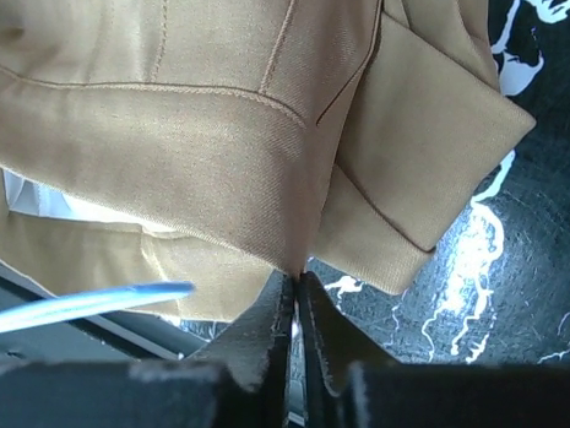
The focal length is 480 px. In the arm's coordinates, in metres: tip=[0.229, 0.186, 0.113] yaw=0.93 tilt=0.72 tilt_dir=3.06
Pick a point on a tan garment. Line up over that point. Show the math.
Tan garment: at (175, 71)
Going straight down, the gripper lands at: (351, 232)
Error right in the image: about -0.037 m
Error up in the image: about 0.062 m
Image right, in the arm's axes = (cos(yaw), sin(yaw)) = (cos(0.93), sin(0.93)) = (0.598, 0.802)
Image up, in the arm's axes = (-sin(yaw), cos(yaw)) = (-0.802, 0.598)
Move = error right * image right + error up * image up = -0.037 * (0.598, 0.802) + 0.062 * (-0.802, 0.598) = (-0.072, 0.007) m
Goal = tip + move = (0.229, 0.186) + (-0.072, 0.007) = (0.157, 0.193) m
Distance to move = sqrt((-0.072)^2 + 0.007^2) = 0.072 m
Lined up before the move (within 0.02 m)? 0.072 >= 0.02, so no
